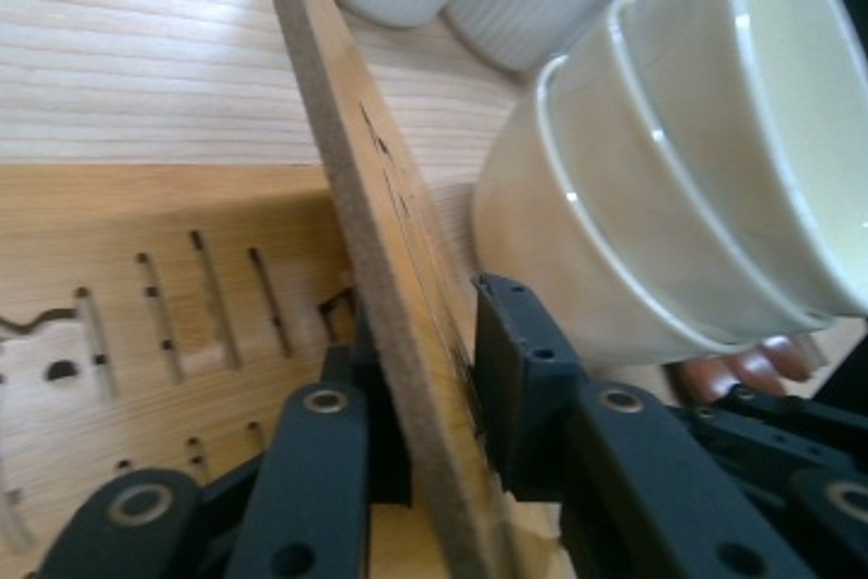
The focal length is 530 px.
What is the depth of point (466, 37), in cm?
28.2
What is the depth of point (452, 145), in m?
0.241
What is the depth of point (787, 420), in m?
0.184
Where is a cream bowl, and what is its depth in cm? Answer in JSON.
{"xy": [664, 232], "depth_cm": 13.9}
